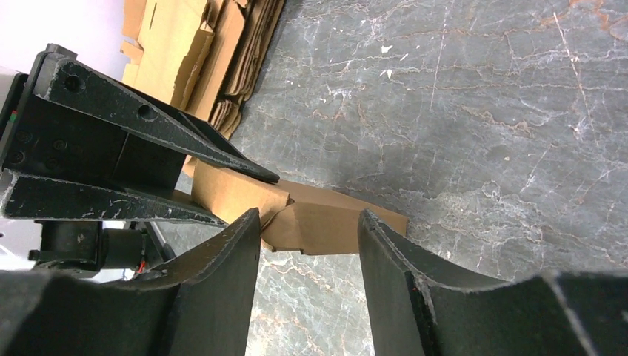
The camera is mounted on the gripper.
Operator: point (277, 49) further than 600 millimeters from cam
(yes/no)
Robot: no
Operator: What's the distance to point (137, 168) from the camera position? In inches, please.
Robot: about 7.8 inches
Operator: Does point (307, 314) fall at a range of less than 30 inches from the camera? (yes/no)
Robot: yes
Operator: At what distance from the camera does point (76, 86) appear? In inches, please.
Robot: about 5.8 inches
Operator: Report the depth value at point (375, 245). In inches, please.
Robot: about 4.2 inches
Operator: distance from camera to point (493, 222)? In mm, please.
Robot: about 205 millimeters
